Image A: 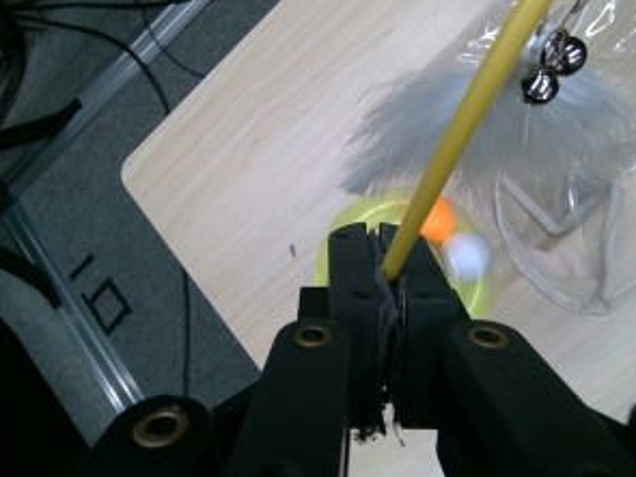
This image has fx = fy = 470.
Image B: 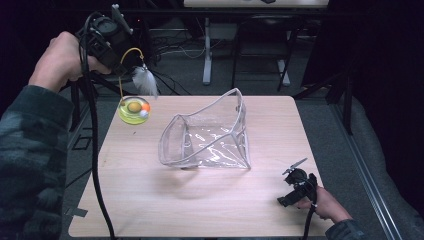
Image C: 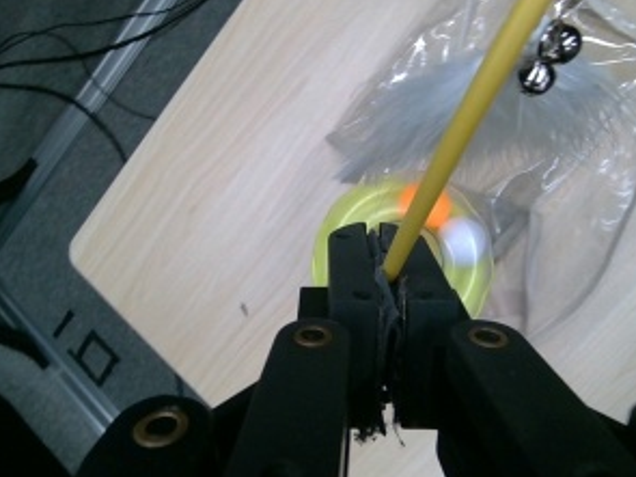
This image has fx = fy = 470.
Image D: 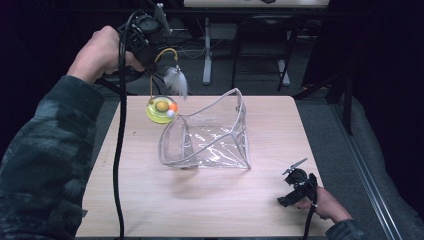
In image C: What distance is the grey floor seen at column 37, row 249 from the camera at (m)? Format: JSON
{"answer_m": 1.39}
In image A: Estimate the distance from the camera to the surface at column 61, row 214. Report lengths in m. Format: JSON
{"answer_m": 1.39}
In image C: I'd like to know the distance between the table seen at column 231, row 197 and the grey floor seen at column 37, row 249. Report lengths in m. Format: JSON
{"answer_m": 1.13}
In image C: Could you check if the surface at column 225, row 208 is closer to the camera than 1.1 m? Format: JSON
{"answer": true}
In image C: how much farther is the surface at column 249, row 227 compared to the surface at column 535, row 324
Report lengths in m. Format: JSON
{"answer_m": 0.08}
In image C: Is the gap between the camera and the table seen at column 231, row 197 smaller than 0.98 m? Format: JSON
{"answer": true}
